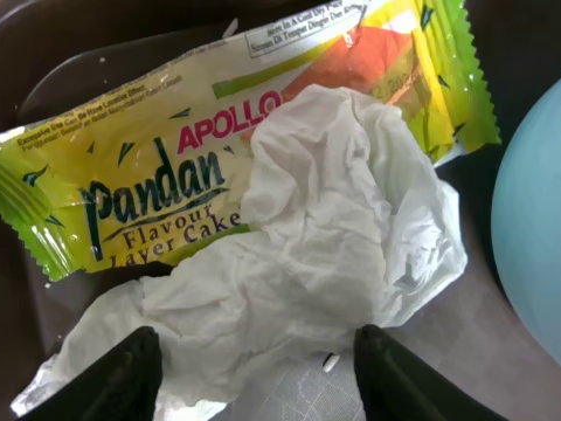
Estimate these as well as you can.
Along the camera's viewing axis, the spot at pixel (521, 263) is 0.09 meters out.
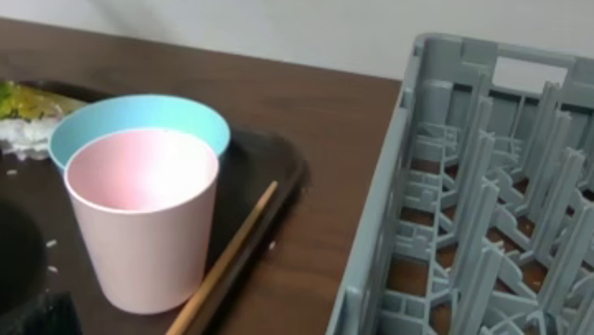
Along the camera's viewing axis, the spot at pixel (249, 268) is 0.34 meters out.
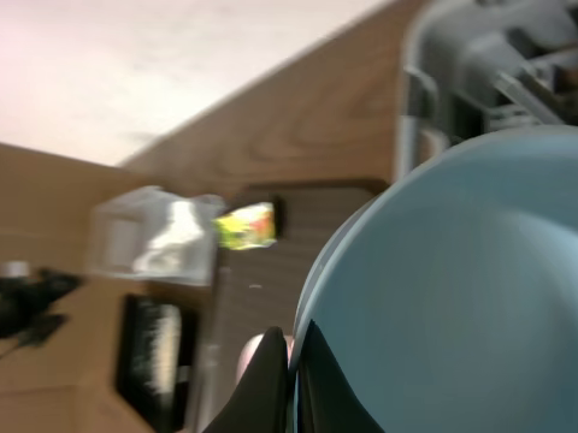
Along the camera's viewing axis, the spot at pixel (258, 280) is 0.49 meters out.
